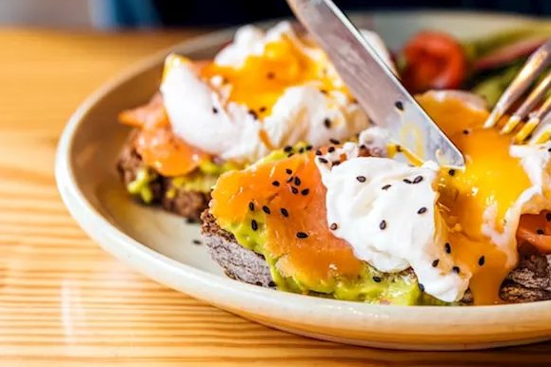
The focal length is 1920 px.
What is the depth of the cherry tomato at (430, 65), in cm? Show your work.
Endpoints: (403, 62), (468, 62)
Real size ≈ 2.5 cm
Apparent size = 468 - 403 = 65 px
Distance from the camera = focal length * real size / apparent size = 1920 * 2.5 / 65 = 73.8 cm
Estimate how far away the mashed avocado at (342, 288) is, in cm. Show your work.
Endpoints: (203, 235), (445, 304)
Real size ≈ 7.6 cm
Apparent size = sqrt((445 - 203)^2 + (304 - 235)^2) = 252 px
Distance from the camera = focal length * real size / apparent size = 1920 * 7.6 / 252 = 57.9 cm
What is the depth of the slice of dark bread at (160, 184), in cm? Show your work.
Endpoints: (119, 156), (206, 202)
Real size ≈ 3.3 cm
Apparent size = sqrt((206 - 119)^2 + (202 - 156)^2) = 98 px
Distance from the camera = focal length * real size / apparent size = 1920 * 3.3 / 98 = 64.7 cm
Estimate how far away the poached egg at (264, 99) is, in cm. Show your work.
Endpoints: (167, 116), (339, 76)
Real size ≈ 5.9 cm
Apparent size = sqrt((339 - 167)^2 + (116 - 76)^2) = 177 px
Distance from the camera = focal length * real size / apparent size = 1920 * 5.9 / 177 = 64.0 cm
